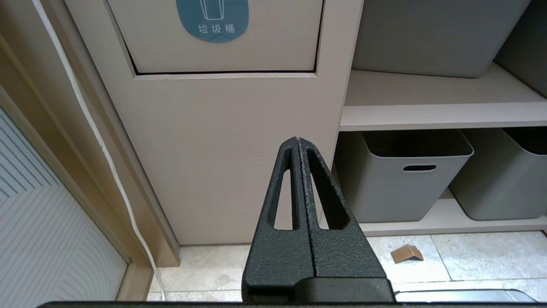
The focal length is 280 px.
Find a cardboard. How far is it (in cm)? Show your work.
Pixel: (407, 253)
Opposite edges: (391, 255), (420, 251)
Apparent size = √((420 − 391)² + (255 − 251)²) = 29 px
Physical size ≈ 8.0 cm
Distance = focal length × physical size ÷ apparent size = 280 × 8.0 ÷ 29 = 77.2 cm
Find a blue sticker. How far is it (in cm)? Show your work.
Pixel: (213, 18)
Opposite edges: (181, 21), (248, 21)
Apparent size = 248 − 181 = 67 px
Physical size ≈ 9.6 cm
Distance = focal length × physical size ÷ apparent size = 280 × 9.6 ÷ 67 = 40.1 cm
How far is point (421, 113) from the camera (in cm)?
59.1
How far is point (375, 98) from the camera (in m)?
0.626
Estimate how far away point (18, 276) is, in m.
0.389
